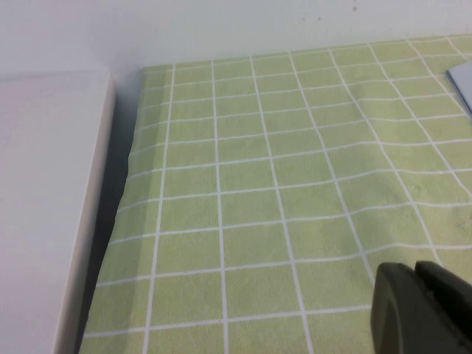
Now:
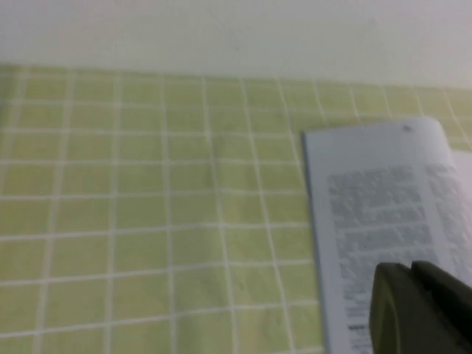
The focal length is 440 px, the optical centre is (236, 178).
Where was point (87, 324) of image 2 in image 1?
[263, 222]
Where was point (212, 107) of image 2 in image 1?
[344, 66]
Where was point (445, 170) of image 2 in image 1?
out of view
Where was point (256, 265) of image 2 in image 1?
[429, 171]
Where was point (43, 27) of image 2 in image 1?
[187, 20]
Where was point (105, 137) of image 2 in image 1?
[249, 98]
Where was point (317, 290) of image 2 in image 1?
out of view
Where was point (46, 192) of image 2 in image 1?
[206, 137]
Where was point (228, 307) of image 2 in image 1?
[408, 203]
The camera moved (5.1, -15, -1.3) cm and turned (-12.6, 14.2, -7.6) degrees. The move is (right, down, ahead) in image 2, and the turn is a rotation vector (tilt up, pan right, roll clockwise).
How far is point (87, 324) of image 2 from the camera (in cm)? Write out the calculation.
Match in image 1: (263, 222)
Lens distortion: small
With the camera's turn undone = (263, 222) rotated by (12.6, -14.2, 7.6) degrees = (153, 120)
Parallax in y = 120 - 324 = -204 px
Pixels from centre = 120 - 178 = -58 px
Depth = (focal length * move down - pixels from centre * move ahead) / parallax = (440 * (-15) - (-58) * (-1.3)) / (-204) = (-6600 - 75.4) / (-204) = -6675.4 / (-204) = 32.7 cm
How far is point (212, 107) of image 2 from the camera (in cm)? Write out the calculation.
Match in image 1: (344, 66)
Lens distortion: small
With the camera's turn undone = (344, 66) rotated by (12.6, -14.2, 7.6) degrees = (258, -30)
Parallax in y = -30 - 107 = -137 px
Pixels from centre = -30 - 178 = -208 px
Depth = (focal length * move down - pixels from centre * move ahead) / parallax = (440 * (-15) - (-208) * (-1.3)) / (-137) = (-6600 - 270.4) / (-137) = -6870.4 / (-137) = 50.1 cm
